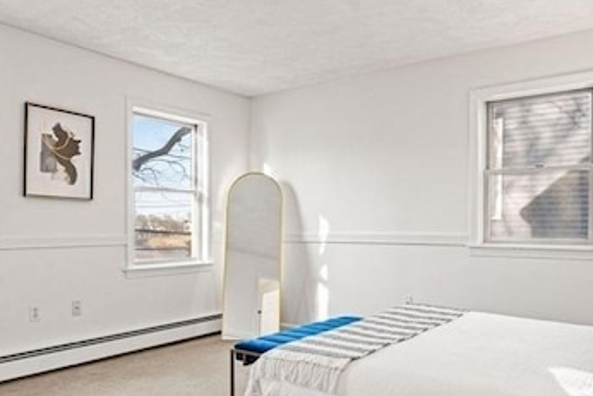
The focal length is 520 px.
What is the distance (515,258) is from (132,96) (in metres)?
3.46

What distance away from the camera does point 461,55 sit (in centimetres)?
433

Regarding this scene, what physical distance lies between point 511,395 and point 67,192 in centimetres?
354

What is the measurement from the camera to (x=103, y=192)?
442 cm

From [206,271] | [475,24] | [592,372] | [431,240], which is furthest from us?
[206,271]

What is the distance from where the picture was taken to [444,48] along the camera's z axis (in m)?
4.20

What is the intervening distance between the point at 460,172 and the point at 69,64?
3.23 m

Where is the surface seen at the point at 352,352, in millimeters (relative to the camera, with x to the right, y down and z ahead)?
(253, 703, 2315)

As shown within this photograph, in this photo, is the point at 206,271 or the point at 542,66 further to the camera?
the point at 206,271

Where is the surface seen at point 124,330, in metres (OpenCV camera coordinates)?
(-1.49, 1.15, 4.45)

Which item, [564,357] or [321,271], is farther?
[321,271]

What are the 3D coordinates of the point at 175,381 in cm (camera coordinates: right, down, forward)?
(-87, 132, 367)

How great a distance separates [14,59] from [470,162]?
3521 mm

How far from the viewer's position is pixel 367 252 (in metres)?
4.76

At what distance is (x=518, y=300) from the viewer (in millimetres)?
3928

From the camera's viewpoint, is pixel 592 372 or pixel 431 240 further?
pixel 431 240

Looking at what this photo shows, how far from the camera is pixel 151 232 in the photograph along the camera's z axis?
16.0 feet

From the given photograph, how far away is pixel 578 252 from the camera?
371cm

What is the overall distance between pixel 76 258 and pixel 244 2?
2364 millimetres

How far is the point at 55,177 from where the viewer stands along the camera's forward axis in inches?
160

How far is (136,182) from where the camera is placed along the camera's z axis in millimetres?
4755

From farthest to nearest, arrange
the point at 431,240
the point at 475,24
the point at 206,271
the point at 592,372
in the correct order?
the point at 206,271, the point at 431,240, the point at 475,24, the point at 592,372

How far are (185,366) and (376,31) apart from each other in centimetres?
292
